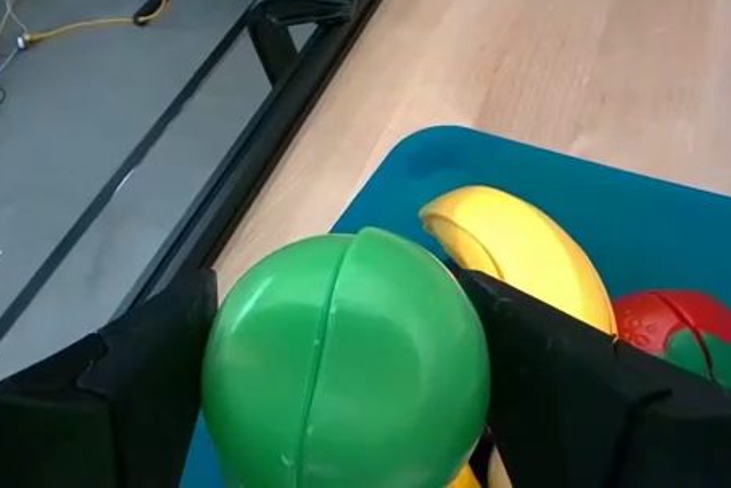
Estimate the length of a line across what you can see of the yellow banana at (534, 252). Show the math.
Real size ~ 6.3 cm
Edge pixels: (429, 205), (602, 283)
Size in the image = sqrt((602 - 429)**2 + (283 - 205)**2) = 190 px
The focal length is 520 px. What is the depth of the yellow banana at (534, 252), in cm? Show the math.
Depth = focal length * real size / size in the image = 520 * 6.3 / 190 = 17.2 cm
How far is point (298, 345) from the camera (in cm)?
7.6
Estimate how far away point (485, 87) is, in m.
0.289
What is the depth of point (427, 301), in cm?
7.8
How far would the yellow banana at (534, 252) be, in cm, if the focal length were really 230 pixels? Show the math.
Depth = focal length * real size / size in the image = 230 * 6.3 / 190 = 7.6 cm
